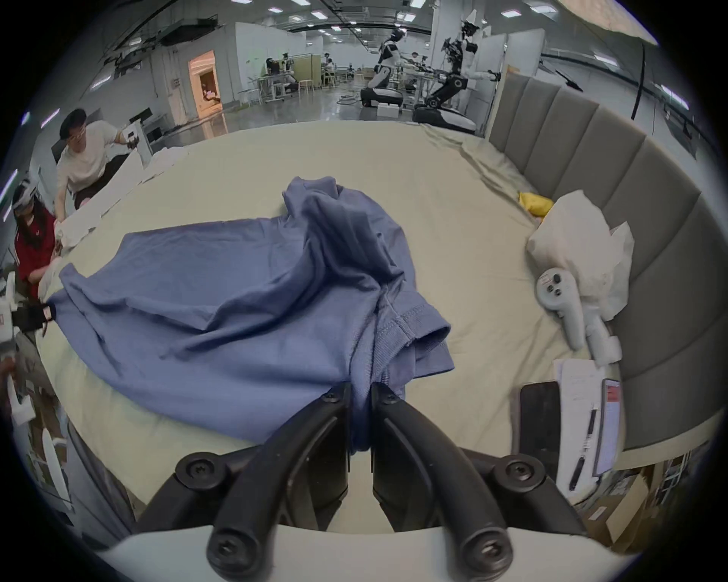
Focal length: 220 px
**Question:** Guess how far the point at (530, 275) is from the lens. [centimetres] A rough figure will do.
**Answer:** 29 centimeters

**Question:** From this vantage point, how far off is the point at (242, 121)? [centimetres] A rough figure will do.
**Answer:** 268 centimeters

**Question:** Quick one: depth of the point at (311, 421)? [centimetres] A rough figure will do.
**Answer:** 7 centimeters

